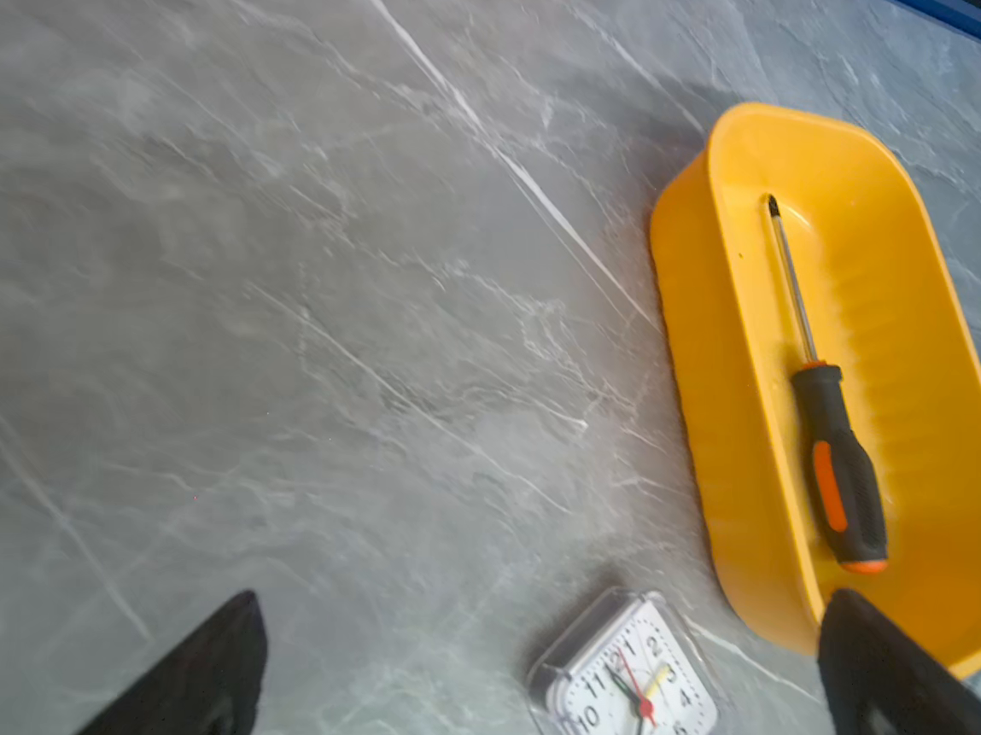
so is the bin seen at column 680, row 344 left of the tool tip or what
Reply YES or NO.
NO

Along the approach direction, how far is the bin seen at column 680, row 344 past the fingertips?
182 millimetres forward.

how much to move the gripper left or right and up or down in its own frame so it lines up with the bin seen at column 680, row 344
66 millimetres right, 59 millimetres down.

